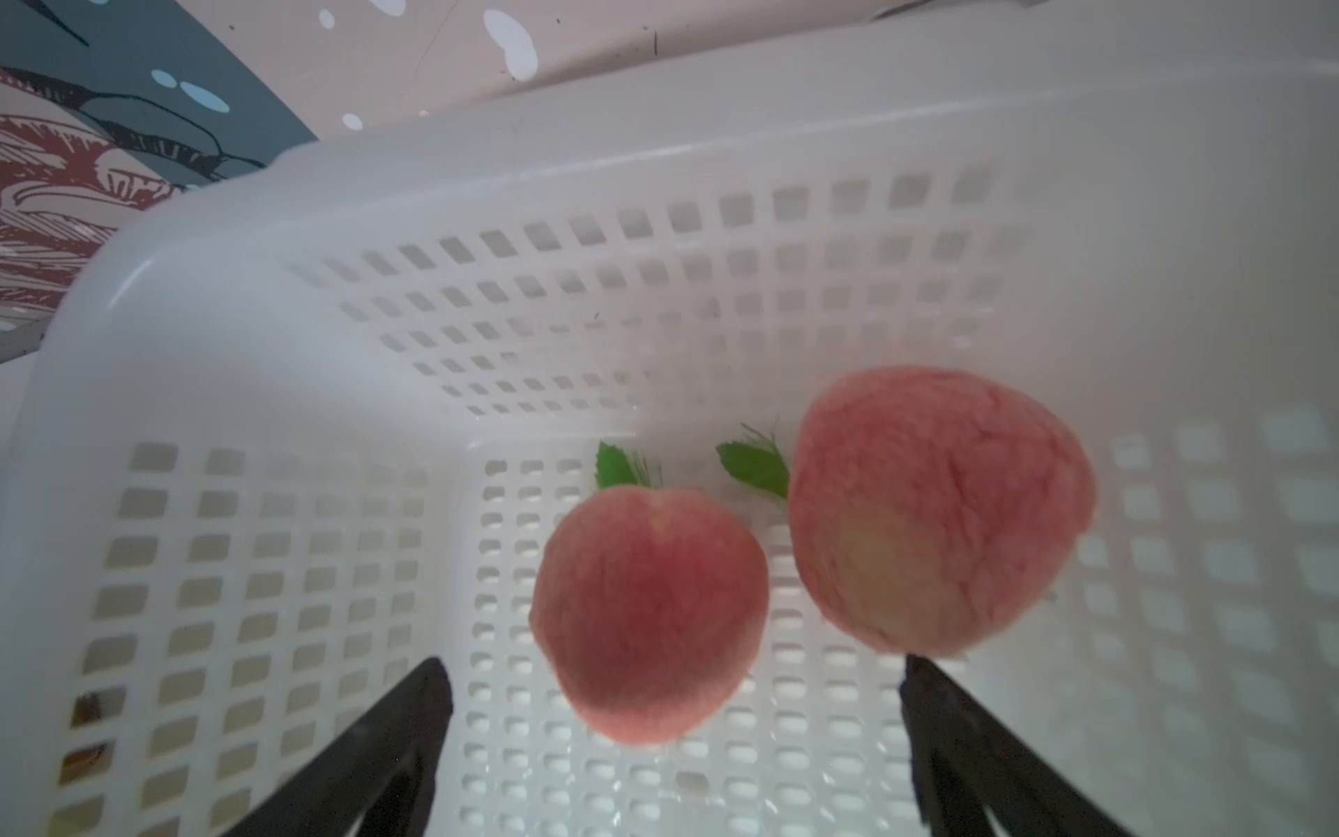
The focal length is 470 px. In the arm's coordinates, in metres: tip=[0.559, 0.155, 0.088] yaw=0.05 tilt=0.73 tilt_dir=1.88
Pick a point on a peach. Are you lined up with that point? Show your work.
Peach: at (649, 616)
Where the gripper would land if lowered straight down: (678, 676)
Offset right in the image ≈ -0.005 m
Offset up in the image ≈ 0.011 m
Image right, in the arm's axes = (cos(yaw), sin(yaw)) = (cos(0.05), sin(0.05)) = (0.999, 0.050)
Image up, in the arm's axes = (-sin(yaw), cos(yaw)) = (-0.050, 0.999)
Move = offset right · image right + offset up · image up = -0.005 · (0.999, 0.050) + 0.011 · (-0.050, 0.999) = (-0.006, 0.011) m
New position = tip + move = (0.559, 0.155) + (-0.006, 0.011) = (0.553, 0.166) m
Distance to move = √((-0.006)² + 0.011²) = 0.013 m
Lined up (within 0.02 m)? 0.013 < 0.02, so yes
